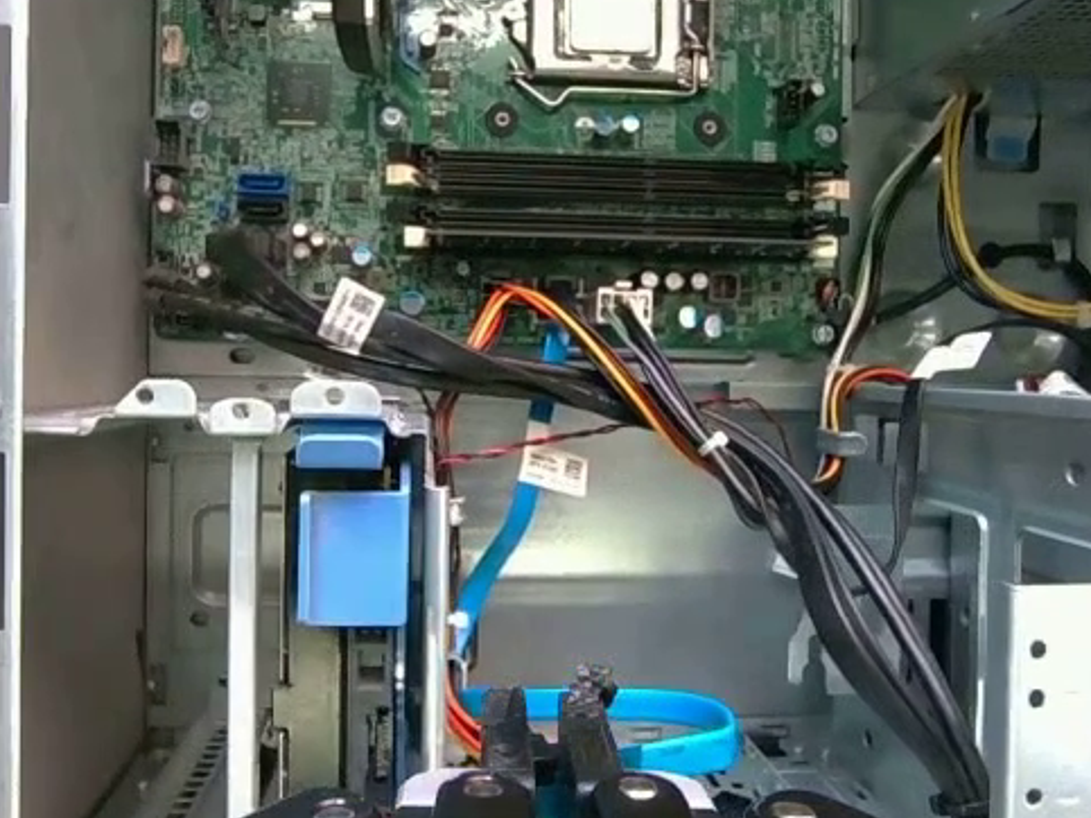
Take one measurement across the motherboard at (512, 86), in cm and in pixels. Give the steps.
Real size ≈ 24.3 cm
Opposite edges: (157, 84), (842, 88)
Size in the image = √((842 − 157)² + (88 − 84)²) = 685 px
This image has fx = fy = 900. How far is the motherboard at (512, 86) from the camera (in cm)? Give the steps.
Depth = focal length × real size ÷ size in the image = 900 × 24.3 ÷ 685 = 31.9 cm
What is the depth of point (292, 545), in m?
0.177
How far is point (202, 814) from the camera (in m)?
0.246
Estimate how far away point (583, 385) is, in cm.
26.9
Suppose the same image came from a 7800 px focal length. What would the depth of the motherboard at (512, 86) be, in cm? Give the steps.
Depth = focal length × real size ÷ size in the image = 7800 × 24.3 ÷ 685 = 276.7 cm
